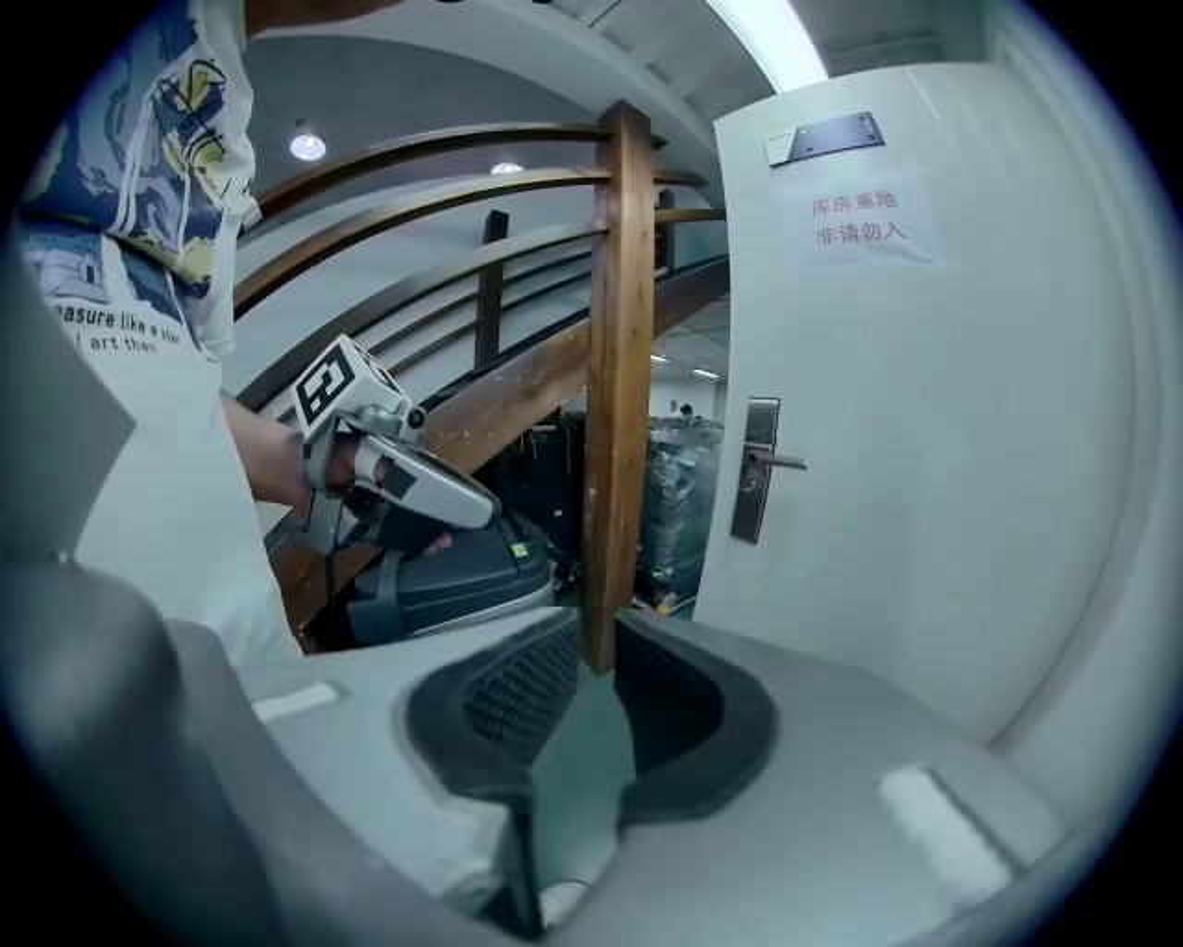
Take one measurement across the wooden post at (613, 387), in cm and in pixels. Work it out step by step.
Actual size ≈ 18.8 cm
Edge pixels: (588, 386), (649, 389)
Apparent size = sqrt((649 - 588)^2 + (389 - 386)^2) = 61 px
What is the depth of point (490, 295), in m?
1.65
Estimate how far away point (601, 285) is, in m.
0.77
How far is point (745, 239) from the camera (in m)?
0.49
